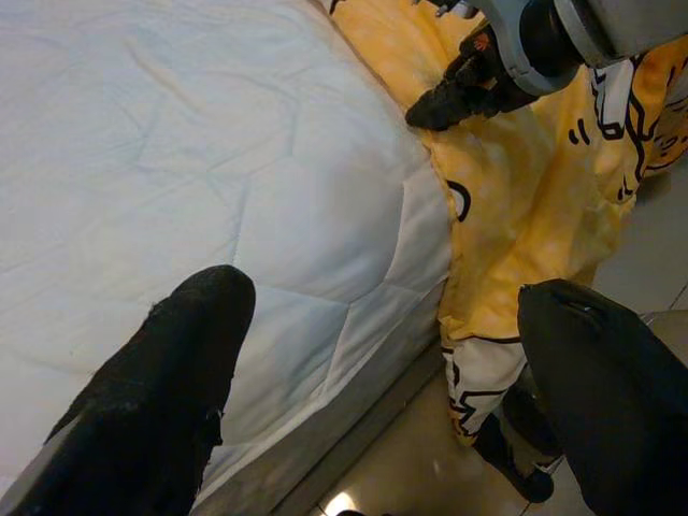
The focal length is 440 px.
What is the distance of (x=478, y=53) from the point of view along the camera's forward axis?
270 millimetres

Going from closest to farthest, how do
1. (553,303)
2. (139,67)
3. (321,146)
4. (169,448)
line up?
(169,448) < (553,303) < (321,146) < (139,67)

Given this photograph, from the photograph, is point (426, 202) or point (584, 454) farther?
point (426, 202)

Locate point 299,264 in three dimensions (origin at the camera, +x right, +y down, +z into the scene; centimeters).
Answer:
(-3.4, 0.4, 31.1)

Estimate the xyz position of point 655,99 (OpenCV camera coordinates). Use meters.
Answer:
(0.337, -0.176, 0.478)

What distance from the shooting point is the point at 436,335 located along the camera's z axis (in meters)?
0.539

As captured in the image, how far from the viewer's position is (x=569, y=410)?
7.9 cm

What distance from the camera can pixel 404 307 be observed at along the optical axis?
0.374 m

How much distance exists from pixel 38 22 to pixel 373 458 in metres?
0.827

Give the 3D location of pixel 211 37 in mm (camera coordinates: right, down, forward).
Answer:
(-129, -211, 412)

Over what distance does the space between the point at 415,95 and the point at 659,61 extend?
0.988 feet

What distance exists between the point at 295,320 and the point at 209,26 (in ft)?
1.008

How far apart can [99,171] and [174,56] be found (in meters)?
0.139

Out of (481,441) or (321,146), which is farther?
(481,441)

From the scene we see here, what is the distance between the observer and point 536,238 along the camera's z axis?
0.434 meters

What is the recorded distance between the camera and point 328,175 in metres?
0.334

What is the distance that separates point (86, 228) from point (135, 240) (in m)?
0.041

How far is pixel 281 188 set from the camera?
0.327m

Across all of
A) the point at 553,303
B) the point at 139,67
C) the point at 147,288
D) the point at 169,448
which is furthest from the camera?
the point at 139,67

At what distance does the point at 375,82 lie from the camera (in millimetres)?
373

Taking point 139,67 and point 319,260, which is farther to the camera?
point 139,67

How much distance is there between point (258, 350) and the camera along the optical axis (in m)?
0.296

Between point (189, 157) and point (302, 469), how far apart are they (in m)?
0.335
